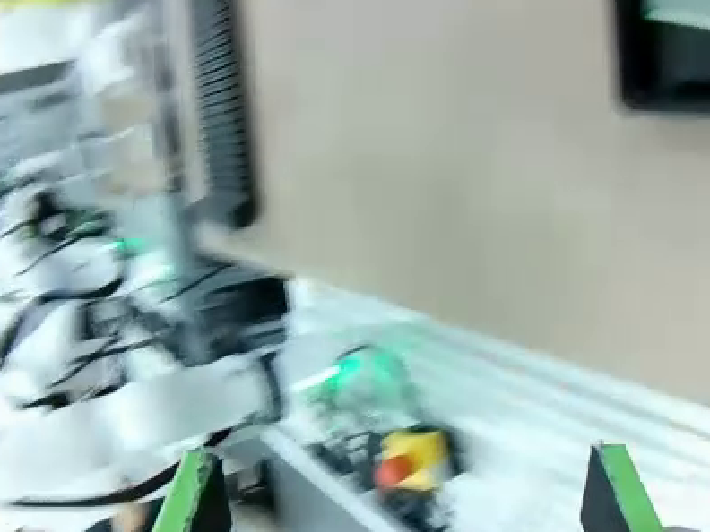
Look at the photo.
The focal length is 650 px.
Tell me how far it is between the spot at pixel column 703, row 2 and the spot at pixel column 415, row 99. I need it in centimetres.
Roughly 29.4 centimetres.
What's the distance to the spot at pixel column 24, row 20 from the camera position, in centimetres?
Its depth is about 437.4 centimetres.
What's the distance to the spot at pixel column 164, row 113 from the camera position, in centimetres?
I'd say 183.8 centimetres.
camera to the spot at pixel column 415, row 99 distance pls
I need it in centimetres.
It's 55.3 centimetres away.
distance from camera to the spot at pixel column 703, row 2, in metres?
It's roughly 0.292 metres from the lens.
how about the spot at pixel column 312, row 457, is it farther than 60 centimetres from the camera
Yes
